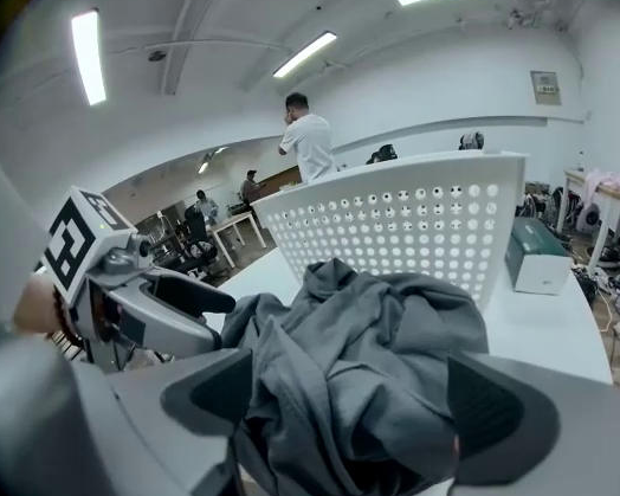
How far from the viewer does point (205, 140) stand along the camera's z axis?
2.973 m

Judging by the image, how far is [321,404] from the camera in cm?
8.4

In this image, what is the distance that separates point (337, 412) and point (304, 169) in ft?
5.352

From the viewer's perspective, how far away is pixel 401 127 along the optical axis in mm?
2697

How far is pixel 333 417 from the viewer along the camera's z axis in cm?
8.0

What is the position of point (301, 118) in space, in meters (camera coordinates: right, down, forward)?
(-0.105, -1.073, 1.348)

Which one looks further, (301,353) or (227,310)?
(227,310)

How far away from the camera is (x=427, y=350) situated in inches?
4.31

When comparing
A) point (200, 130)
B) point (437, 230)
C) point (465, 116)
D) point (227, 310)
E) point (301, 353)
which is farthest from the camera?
point (200, 130)

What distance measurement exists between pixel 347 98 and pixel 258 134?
6.437ft

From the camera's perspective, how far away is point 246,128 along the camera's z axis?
11.103 ft

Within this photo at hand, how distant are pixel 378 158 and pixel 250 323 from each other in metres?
2.748

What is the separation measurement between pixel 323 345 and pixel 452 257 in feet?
0.486

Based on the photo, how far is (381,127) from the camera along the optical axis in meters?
2.942

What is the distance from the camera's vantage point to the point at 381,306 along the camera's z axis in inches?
6.09

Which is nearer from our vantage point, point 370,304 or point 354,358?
point 354,358

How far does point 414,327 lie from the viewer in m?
0.128

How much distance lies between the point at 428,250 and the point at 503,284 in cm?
20.0

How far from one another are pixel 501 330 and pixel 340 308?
0.221 m

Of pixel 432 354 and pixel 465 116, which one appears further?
pixel 465 116

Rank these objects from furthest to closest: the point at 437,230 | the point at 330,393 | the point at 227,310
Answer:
the point at 227,310
the point at 437,230
the point at 330,393

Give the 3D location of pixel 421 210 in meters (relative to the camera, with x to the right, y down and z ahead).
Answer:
(0.098, -0.036, 0.139)

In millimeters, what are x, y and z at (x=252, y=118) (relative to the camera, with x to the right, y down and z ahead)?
(-1286, -2726, 3405)
